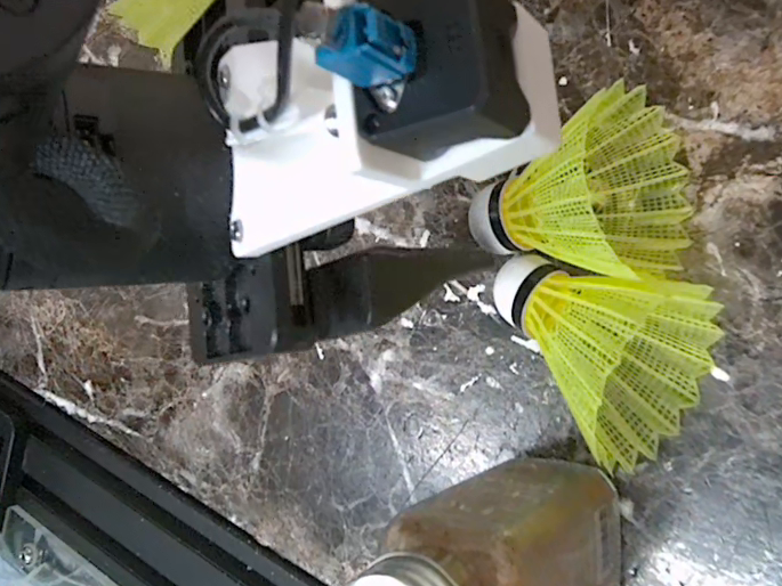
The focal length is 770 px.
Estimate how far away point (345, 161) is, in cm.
16.5
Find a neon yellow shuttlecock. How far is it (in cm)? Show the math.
Position in the image: (626, 336)
Opposite edges: (554, 376), (695, 284)
Span in pixels = sqrt((695 - 554)**2 + (376 - 284)**2) = 168 px
True span ~ 5.5 cm
Depth = focal length * true span / span in pixels = 770 * 5.5 / 168 = 25.2 cm
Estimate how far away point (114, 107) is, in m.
0.19
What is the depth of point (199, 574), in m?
0.38
